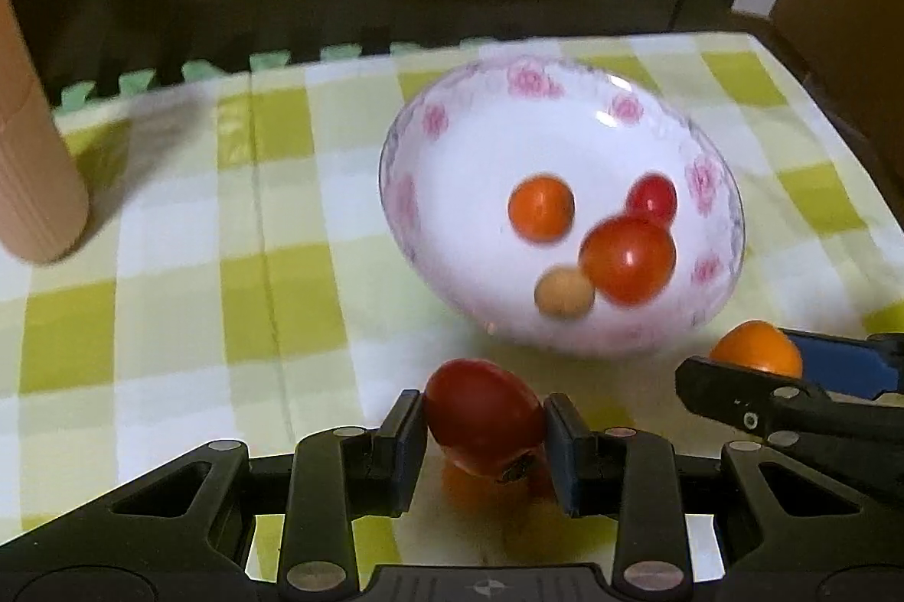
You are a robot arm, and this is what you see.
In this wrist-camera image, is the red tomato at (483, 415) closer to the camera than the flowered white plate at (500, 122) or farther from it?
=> closer
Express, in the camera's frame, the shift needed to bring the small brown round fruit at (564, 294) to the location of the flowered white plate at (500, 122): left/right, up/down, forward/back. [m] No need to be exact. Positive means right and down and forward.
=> -0.03, -0.09, 0.07
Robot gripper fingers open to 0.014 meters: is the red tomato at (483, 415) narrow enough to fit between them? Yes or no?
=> No
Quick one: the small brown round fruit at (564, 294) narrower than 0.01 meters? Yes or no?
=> No
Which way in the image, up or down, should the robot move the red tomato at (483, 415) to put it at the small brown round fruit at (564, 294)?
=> up
